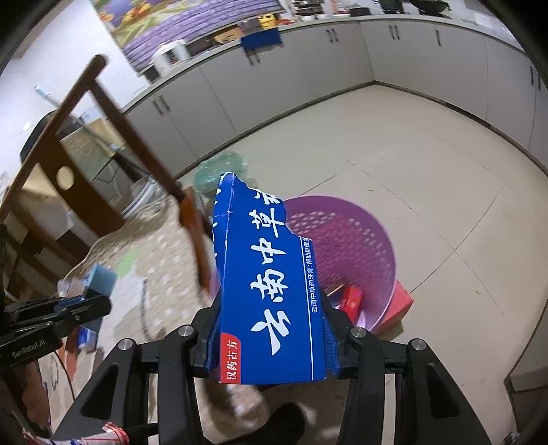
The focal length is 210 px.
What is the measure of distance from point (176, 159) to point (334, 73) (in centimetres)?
157.3

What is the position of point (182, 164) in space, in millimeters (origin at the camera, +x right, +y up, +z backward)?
(-710, 573, -1537)

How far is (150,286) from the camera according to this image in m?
0.275

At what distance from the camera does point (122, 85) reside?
3.934 feet

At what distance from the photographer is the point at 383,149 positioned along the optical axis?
0.942 m

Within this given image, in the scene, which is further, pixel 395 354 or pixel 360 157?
pixel 360 157

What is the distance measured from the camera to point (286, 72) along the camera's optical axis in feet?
4.252

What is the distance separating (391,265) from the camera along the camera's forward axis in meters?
0.195

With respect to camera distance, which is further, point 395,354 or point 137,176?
point 137,176

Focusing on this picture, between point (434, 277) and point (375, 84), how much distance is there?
2119mm

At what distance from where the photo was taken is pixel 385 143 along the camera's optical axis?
96.9 centimetres

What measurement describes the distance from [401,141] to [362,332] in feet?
4.093

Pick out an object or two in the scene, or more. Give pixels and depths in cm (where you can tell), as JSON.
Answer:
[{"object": "torn blue toothpaste box", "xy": [264, 274], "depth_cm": 10.0}, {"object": "dark wooden chair", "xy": [76, 195]}, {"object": "red box", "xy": [399, 305], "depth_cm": 36.7}]

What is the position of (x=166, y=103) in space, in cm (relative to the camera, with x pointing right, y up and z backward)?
(-73.2, 93.6, -114.3)

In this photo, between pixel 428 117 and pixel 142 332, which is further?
pixel 428 117

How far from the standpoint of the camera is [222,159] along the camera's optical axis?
101.5 centimetres

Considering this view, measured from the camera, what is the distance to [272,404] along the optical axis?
18.13 inches
